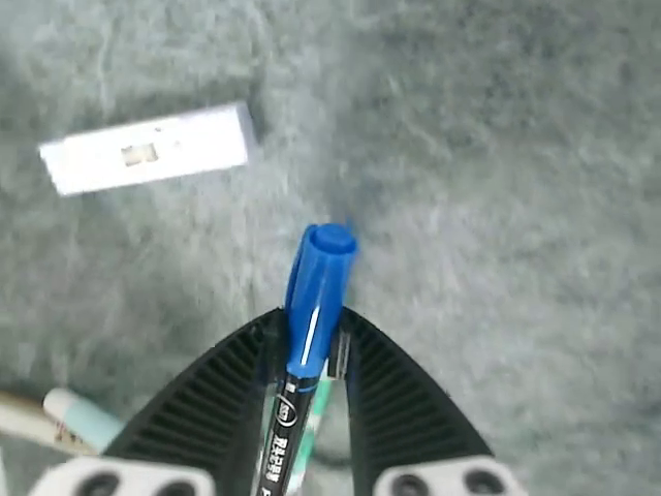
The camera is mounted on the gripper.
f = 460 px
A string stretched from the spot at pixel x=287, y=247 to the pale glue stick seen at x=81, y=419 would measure 11.1 centimeters.
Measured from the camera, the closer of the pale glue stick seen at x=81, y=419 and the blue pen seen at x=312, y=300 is the blue pen.
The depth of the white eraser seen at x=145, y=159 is 13.9 centimeters.
